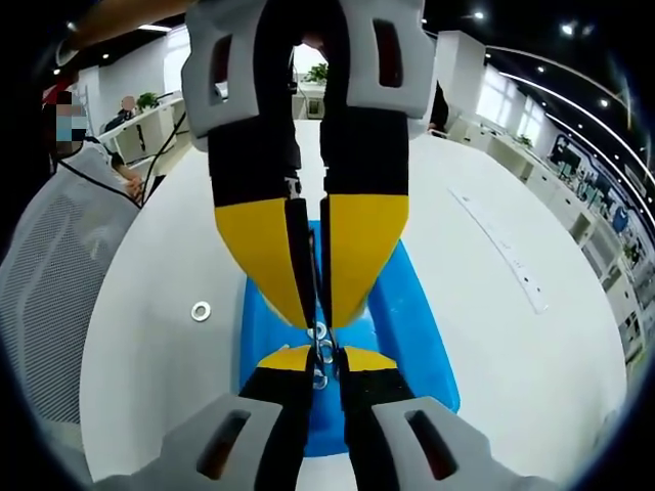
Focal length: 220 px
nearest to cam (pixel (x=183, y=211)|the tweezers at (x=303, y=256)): tweezers at (x=303, y=256)
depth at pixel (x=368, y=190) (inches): 2.1
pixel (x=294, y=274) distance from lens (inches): 2.4
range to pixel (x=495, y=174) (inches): 21.6
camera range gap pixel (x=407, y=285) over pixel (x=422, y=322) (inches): 0.9
